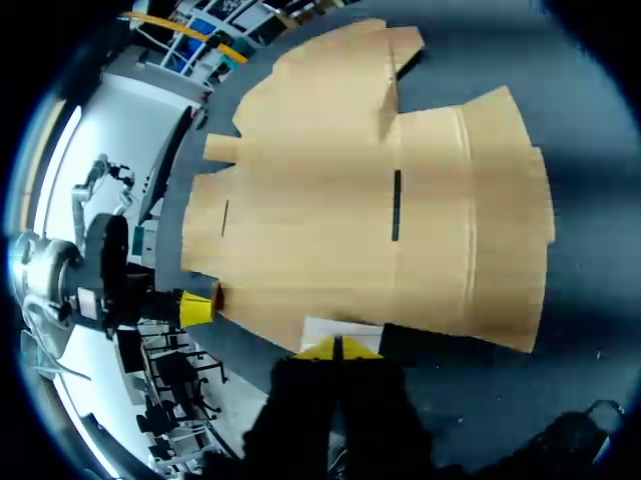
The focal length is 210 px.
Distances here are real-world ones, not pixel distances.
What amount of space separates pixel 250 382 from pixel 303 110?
28.1 centimetres

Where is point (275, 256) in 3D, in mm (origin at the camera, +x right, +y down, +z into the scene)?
(-48, 0, 163)

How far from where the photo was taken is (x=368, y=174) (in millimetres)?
128

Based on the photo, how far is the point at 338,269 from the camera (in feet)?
0.434

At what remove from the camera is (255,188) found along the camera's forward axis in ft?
0.625

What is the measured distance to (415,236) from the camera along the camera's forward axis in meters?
0.109

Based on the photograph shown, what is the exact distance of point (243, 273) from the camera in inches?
7.24

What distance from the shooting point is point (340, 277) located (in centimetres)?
13.1

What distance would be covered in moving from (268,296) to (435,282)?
0.408ft

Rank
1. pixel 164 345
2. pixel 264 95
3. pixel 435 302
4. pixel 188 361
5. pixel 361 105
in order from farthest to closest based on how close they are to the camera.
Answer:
pixel 188 361, pixel 164 345, pixel 264 95, pixel 361 105, pixel 435 302

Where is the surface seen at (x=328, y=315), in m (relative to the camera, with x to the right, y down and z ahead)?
(-0.005, 0.038, 0.132)

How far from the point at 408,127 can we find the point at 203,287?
0.931ft

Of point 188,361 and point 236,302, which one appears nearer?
point 236,302

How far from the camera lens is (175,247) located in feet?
1.085

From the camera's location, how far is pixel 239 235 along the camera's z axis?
195mm

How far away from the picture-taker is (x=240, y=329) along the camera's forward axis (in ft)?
0.611

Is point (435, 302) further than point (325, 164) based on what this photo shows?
No

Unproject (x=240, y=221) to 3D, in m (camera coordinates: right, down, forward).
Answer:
(-0.097, -0.036, 0.197)

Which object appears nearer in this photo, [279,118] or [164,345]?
[279,118]

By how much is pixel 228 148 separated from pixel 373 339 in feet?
0.833

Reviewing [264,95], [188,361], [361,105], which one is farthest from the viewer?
[188,361]

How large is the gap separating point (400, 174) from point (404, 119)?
0.046 meters

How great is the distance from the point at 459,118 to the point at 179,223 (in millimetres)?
458
